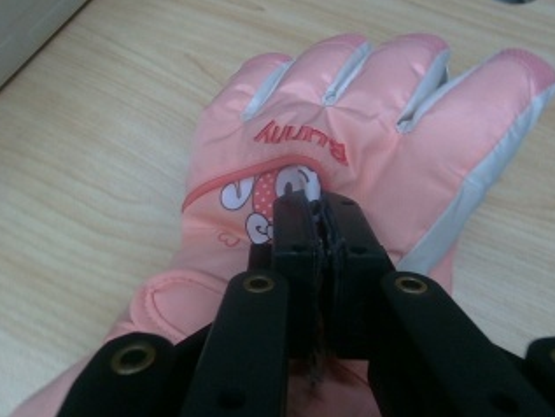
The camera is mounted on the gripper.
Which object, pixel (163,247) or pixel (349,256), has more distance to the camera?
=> pixel (163,247)
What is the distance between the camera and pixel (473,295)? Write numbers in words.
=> seventeen centimetres
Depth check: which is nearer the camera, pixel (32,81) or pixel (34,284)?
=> pixel (34,284)
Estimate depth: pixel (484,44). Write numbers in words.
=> twenty-four centimetres
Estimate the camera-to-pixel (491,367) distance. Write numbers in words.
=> five centimetres
